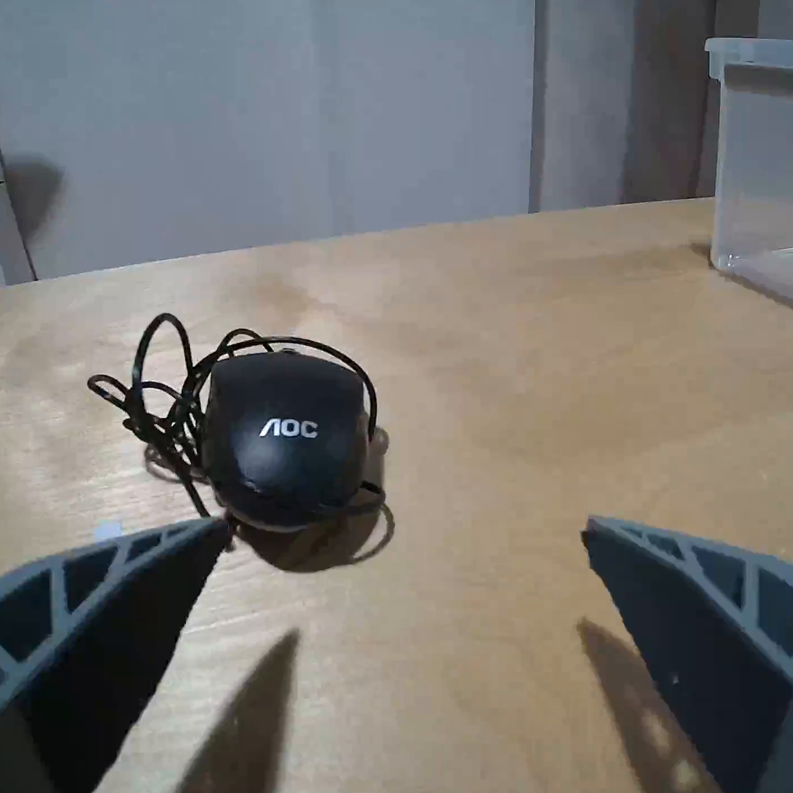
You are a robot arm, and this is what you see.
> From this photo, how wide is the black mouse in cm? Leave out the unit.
5.2
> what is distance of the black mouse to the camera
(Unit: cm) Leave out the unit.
16.2
